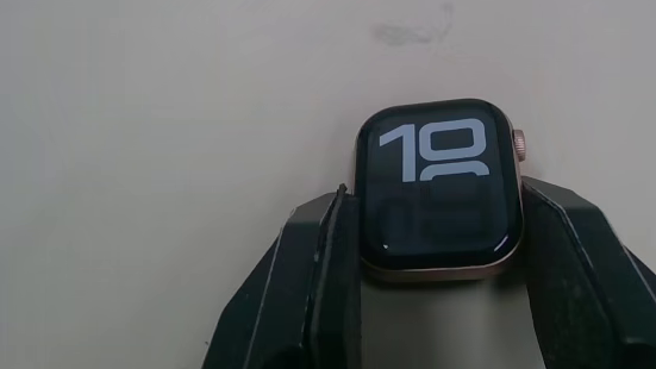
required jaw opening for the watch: 0.032 meters
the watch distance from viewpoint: 0.092 meters
